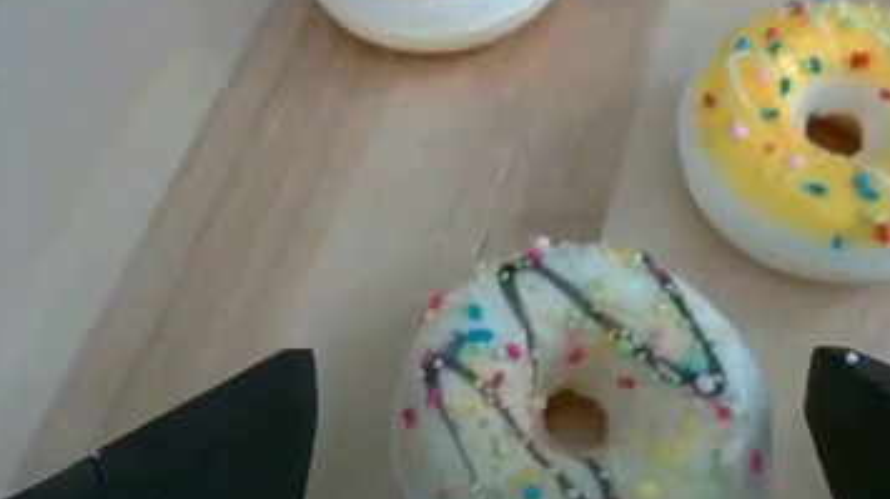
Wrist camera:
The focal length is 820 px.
**How far off is the small white donut at [577, 425] from whoever took this picture, in inches? A rough figure will do.**
4

